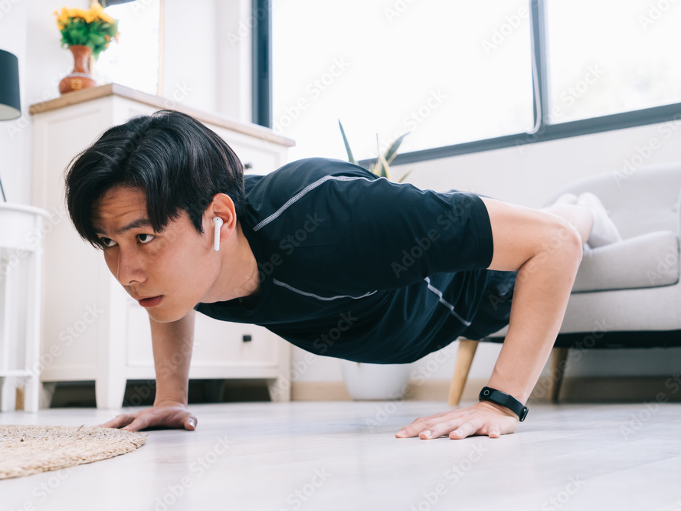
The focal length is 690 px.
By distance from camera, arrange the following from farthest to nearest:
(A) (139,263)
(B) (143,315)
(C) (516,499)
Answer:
1. (B) (143,315)
2. (A) (139,263)
3. (C) (516,499)

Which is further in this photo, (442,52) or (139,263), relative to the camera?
(442,52)

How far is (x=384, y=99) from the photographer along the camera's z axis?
3.36 meters

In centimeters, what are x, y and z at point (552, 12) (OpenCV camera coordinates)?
(88, -101, 283)

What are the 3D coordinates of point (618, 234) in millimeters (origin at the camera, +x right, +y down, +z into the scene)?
(884, -66, 2172)

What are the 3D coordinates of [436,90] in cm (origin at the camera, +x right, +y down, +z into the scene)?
(44, -76, 317)

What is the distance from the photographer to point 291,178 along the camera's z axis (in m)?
1.02

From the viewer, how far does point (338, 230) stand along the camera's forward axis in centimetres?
95

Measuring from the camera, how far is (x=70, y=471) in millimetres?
704

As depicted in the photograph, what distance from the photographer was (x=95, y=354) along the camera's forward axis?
243 cm

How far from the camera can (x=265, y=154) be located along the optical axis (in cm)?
306

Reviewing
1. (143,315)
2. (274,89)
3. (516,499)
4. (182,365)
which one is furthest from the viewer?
(274,89)

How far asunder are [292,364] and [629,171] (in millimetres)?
1702

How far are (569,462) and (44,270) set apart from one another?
2.34 metres

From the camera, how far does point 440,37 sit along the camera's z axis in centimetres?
315

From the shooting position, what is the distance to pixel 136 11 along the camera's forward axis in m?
3.44

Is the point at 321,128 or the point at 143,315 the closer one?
the point at 143,315

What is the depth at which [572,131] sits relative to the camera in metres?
2.72

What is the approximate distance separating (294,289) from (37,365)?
1488 millimetres

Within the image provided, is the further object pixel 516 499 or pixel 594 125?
pixel 594 125

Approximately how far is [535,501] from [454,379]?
1.73 meters

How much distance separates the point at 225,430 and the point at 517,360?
0.56 meters

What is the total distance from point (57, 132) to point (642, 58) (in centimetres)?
226
